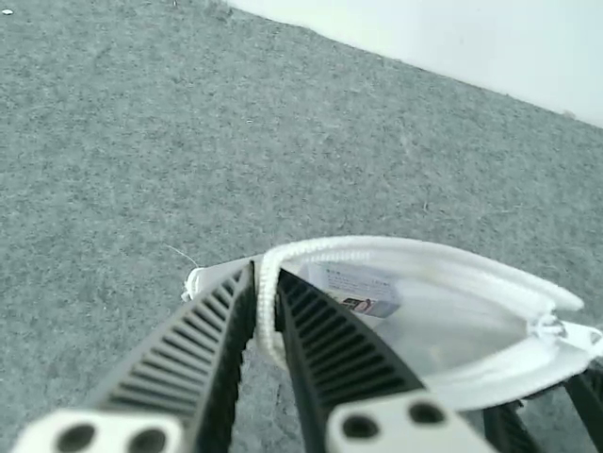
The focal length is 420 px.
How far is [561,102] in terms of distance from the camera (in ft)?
1.682

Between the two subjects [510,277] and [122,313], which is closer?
[510,277]

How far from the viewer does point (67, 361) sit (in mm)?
296

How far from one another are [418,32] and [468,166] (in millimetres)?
166

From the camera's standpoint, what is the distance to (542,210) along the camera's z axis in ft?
1.460

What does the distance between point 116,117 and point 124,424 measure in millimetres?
395

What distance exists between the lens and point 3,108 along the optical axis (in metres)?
0.394

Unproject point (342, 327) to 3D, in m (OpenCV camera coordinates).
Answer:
(0.010, 0.022, 0.100)

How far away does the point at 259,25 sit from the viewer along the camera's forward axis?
51.0 cm

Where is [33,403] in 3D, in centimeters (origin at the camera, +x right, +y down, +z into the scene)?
(-17.7, 11.3, 28.1)

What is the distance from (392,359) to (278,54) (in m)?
0.470

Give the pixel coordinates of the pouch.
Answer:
[452, 329]

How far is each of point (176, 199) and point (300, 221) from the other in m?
0.111

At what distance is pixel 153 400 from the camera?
8.4 cm

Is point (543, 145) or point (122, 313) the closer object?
point (122, 313)

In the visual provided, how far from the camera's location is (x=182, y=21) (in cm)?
49.8

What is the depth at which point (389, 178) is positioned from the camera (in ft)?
1.416

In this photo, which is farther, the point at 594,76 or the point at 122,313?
the point at 594,76
